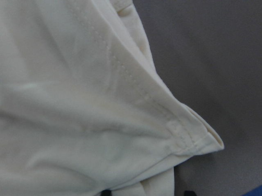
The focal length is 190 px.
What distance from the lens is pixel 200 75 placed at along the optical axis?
0.465 ft

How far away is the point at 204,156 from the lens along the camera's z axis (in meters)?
0.144

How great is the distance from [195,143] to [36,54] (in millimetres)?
134

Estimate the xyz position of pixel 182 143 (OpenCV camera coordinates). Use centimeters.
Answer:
(3.9, 3.5, 14.2)

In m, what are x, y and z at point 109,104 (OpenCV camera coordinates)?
(-0.016, 0.005, 0.141)

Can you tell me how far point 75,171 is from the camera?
5.63 inches

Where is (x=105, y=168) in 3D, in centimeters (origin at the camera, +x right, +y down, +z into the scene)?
(-2.0, 5.4, 14.4)

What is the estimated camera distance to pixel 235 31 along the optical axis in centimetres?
14.0

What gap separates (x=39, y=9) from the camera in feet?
0.432

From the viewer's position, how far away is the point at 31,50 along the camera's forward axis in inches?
5.39

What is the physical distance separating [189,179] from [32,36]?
15.7 cm

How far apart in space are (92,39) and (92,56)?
0.012 meters

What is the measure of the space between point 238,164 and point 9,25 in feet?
0.649

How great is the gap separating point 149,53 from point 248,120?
90mm

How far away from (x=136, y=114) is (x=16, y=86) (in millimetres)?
88

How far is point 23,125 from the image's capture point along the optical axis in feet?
0.473

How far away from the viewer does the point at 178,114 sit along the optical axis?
135mm

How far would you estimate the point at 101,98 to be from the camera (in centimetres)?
14.1
